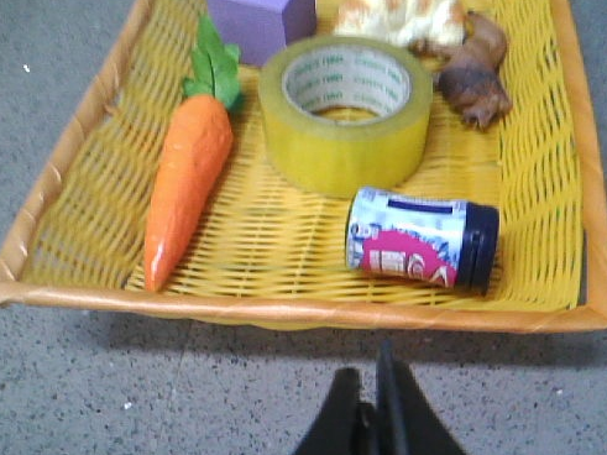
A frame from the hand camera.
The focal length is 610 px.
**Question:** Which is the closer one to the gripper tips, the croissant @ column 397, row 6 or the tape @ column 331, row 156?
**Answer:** the tape

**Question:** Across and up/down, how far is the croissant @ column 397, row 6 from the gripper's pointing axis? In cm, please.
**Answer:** 2.0 cm to the right, 7.8 cm up

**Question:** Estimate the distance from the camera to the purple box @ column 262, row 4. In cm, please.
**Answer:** 41.6 cm

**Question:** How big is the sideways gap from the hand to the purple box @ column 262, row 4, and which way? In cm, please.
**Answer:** 7.3 cm to the left

